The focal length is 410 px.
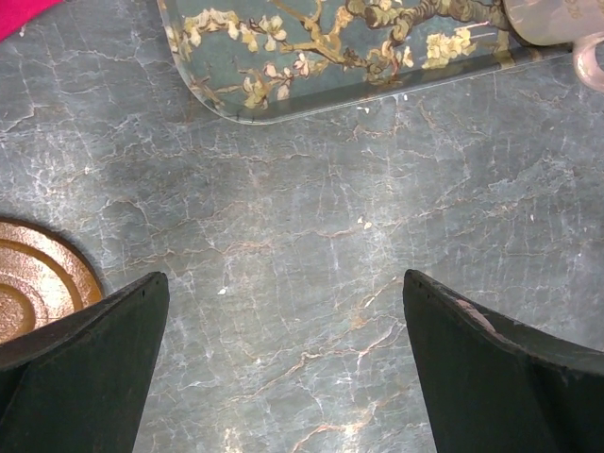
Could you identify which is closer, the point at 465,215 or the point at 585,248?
the point at 465,215

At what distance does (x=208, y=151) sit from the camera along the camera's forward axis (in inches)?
9.40

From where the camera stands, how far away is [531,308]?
377mm

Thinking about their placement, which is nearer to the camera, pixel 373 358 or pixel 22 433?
pixel 22 433

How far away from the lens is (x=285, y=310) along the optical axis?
11.00 inches

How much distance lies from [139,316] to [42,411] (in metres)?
0.046

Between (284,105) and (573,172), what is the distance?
0.277 meters

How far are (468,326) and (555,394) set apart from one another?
30 millimetres

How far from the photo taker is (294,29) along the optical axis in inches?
9.42

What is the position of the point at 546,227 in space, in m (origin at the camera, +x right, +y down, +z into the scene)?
(0.214, 0.001, 0.363)

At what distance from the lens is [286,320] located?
281 millimetres

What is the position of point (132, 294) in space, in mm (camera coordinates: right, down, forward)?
(-48, 19, 114)

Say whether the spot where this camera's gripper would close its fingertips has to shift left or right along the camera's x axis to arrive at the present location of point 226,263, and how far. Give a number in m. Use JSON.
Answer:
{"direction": "left", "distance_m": 0.041}

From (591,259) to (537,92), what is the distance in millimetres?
177

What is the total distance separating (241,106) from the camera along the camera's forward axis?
9.34 inches

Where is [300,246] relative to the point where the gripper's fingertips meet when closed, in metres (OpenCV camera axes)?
(0.006, -0.005, 0.125)

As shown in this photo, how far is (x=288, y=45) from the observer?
0.240 metres

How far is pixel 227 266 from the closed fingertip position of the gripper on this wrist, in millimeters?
116

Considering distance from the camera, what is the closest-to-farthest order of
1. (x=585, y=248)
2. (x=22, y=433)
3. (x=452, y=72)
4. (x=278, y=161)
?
1. (x=22, y=433)
2. (x=278, y=161)
3. (x=452, y=72)
4. (x=585, y=248)

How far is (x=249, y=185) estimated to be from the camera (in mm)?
252

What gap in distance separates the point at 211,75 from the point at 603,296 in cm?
42.8

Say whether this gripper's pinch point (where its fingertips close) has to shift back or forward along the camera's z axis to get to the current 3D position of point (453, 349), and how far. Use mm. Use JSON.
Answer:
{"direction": "back", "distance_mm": 45}

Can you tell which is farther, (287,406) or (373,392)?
(373,392)

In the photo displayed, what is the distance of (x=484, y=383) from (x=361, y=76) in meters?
0.217

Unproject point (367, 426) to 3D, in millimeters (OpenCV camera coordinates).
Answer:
(53, 161, 330)

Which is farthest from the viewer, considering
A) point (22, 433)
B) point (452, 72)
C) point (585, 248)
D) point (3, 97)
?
point (585, 248)

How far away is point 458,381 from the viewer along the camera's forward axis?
101 millimetres
